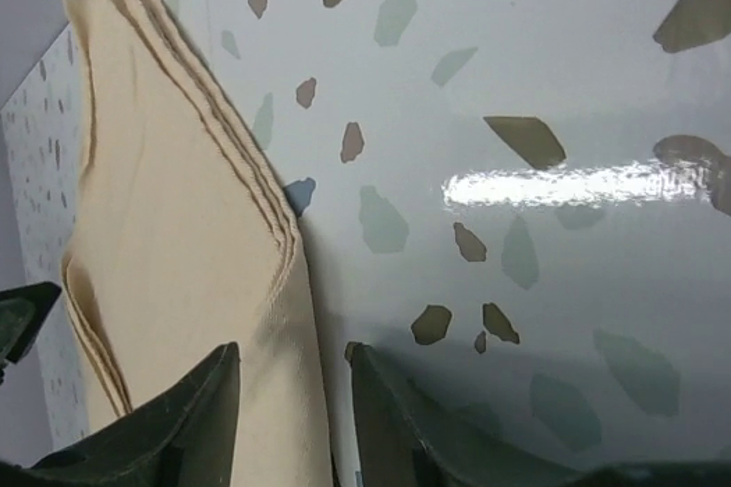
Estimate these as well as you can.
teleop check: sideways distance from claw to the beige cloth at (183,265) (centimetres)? 5.2 centimetres to the left.
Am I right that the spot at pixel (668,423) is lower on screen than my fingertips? Yes.
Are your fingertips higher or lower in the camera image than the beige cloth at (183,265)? Lower.
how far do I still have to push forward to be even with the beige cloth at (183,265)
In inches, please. About 3.3 inches.
